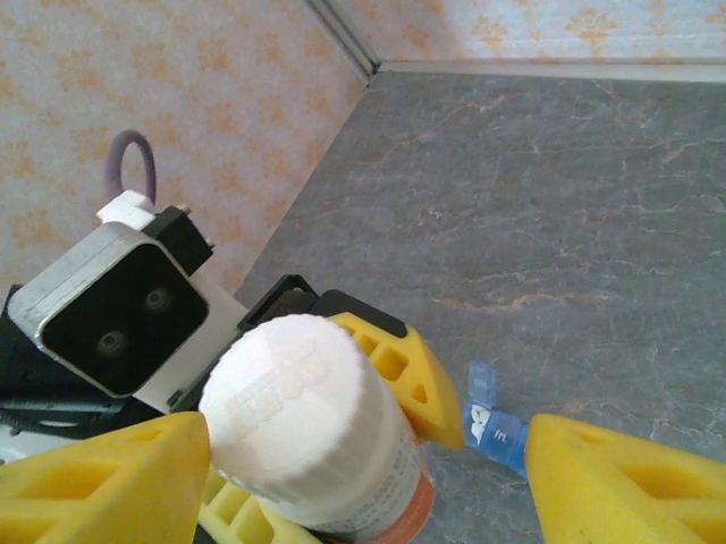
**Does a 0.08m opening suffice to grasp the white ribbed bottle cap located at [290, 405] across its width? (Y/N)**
Y

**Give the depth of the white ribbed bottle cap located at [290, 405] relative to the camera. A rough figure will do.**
The white ribbed bottle cap located at [290, 405] sits about 0.10m away.

